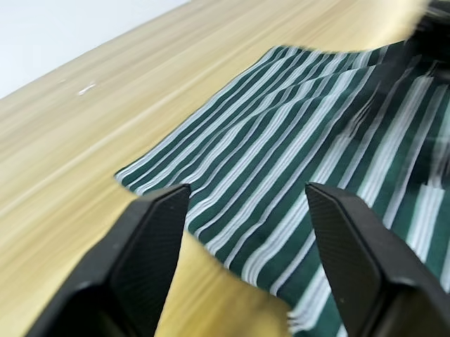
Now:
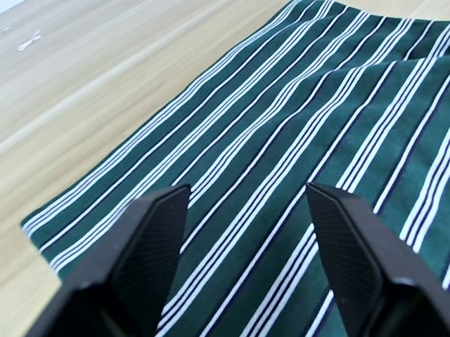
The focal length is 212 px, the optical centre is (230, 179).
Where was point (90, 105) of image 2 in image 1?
[143, 127]
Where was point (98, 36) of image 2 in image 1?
[141, 82]
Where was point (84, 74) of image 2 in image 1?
[135, 108]
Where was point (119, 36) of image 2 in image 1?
[157, 81]
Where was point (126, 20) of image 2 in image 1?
[160, 70]
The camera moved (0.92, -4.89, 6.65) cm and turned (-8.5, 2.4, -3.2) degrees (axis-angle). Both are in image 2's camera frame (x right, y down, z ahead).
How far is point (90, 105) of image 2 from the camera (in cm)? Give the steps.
Same point in image 1: (143, 127)
Lens distortion: small
With the camera's turn undone = (143, 127) rotated by (8.5, -2.4, 3.2) degrees = (132, 85)
Parallax in x = 132 - 90 = 42 px
Pixels from centre = 132 - 230 = -98 px
Depth = (focal length * move right - pixels from centre * move ahead) / parallax = (212 * 0.92 - (-98) * 6.65) / 42 = (195.04 - (-651.7)) / 42 = 846.74 / 42 = 20.2 cm
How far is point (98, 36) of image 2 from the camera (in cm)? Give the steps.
Same point in image 1: (141, 82)
Lens distortion: small
With the camera's turn undone = (141, 82) rotated by (8.5, -2.4, 3.2) degrees = (129, 33)
Parallax in x = 129 - 98 = 31 px
Pixels from centre = 129 - 230 = -101 px
Depth = (focal length * move right - pixels from centre * move ahead) / parallax = (212 * 0.92 - (-101) * 6.65) / 31 = (195.04 - (-671.65)) / 31 = 866.69 / 31 = 28.0 cm
